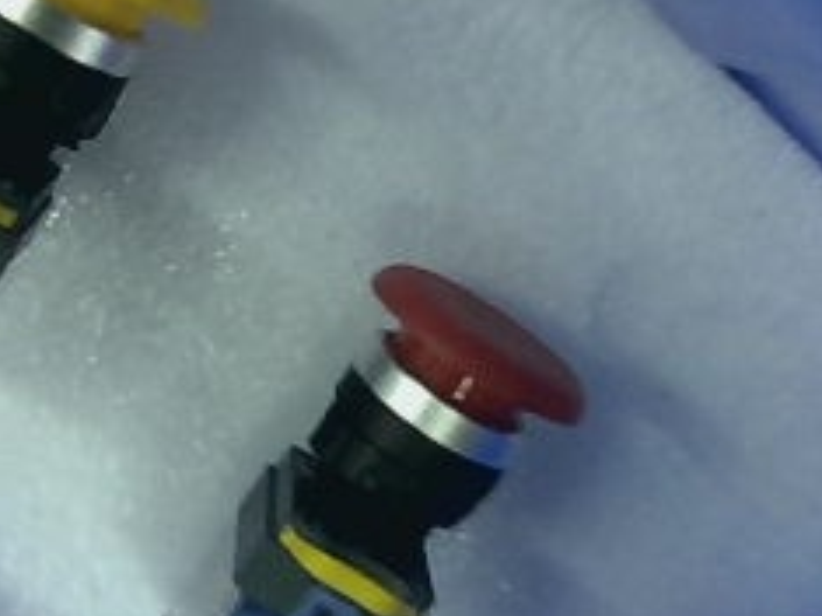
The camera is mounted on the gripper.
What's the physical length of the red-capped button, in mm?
37 mm

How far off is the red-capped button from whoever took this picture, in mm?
247 mm

